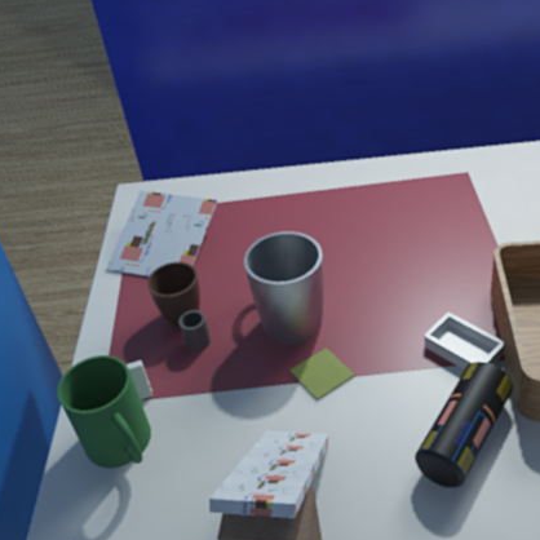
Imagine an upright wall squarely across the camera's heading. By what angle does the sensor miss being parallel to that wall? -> ~42 deg
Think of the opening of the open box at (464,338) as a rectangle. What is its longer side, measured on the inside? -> ~7.0 cm
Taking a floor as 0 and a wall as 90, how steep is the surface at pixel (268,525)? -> ~0 deg
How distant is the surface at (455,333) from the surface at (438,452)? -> ~20.6 cm
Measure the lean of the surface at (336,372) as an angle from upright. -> ~90 deg
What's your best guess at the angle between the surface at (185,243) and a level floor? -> ~18 deg
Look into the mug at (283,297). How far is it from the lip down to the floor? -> ~10.4 cm
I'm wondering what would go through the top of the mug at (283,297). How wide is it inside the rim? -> ~8.4 cm
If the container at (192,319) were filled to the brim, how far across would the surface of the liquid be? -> ~2.6 cm
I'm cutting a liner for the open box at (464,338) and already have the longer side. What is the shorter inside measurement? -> ~4.0 cm
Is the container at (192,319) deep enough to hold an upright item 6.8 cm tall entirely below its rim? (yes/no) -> no
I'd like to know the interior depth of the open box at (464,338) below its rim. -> ~1.6 cm
